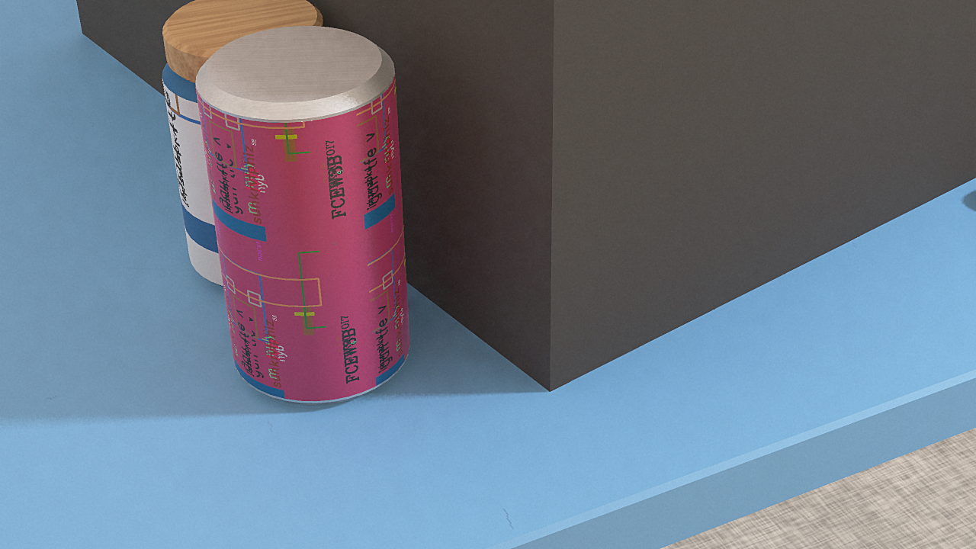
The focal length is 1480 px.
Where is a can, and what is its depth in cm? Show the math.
Position in the image: (307, 210)
Edges: (288, 27), (340, 401)
Size in pixels = sqrt((340 - 288)**2 + (401 - 27)**2) = 378 px
Actual size ~ 13.3 cm
Depth = focal length * actual size / size in pixels = 1480 * 13.3 / 378 = 52.1 cm
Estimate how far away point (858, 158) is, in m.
0.59
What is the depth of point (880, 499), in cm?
165.6
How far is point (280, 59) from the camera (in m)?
0.49
